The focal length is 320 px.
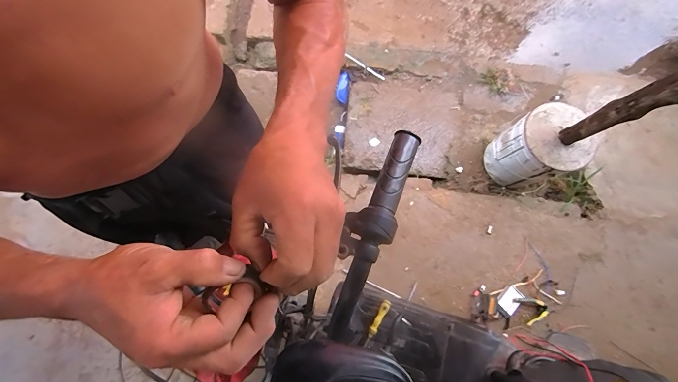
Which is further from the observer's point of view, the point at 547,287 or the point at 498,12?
the point at 498,12

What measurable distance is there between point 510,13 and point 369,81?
1017 millimetres

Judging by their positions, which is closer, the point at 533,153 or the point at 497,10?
the point at 533,153

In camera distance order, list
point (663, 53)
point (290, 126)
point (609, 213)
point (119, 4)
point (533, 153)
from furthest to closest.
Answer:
1. point (663, 53)
2. point (609, 213)
3. point (533, 153)
4. point (290, 126)
5. point (119, 4)

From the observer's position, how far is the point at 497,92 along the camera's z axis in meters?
1.759

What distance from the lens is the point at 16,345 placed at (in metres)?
1.240

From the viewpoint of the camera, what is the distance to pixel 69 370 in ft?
3.979

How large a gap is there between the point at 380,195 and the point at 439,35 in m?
1.855

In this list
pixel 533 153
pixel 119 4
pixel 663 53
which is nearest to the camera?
pixel 119 4

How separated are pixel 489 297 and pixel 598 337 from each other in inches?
29.11

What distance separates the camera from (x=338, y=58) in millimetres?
338

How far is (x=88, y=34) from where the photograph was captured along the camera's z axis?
0.186 meters

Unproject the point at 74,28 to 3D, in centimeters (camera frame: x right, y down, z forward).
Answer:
(-15.0, -9.2, 17.9)

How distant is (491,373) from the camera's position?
2.852 feet

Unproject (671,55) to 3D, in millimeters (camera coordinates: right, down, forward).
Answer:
(1970, -803, 1870)

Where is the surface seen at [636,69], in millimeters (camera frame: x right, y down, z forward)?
(1768, -723, 1872)

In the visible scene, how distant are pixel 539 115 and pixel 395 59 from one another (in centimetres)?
86.5

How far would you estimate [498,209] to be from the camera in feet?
4.596

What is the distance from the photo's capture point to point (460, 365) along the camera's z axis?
0.924m

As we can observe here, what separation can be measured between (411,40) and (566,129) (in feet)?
3.460

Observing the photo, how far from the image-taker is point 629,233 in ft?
4.595

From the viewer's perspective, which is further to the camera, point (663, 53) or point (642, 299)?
point (663, 53)

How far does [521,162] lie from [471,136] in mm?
416
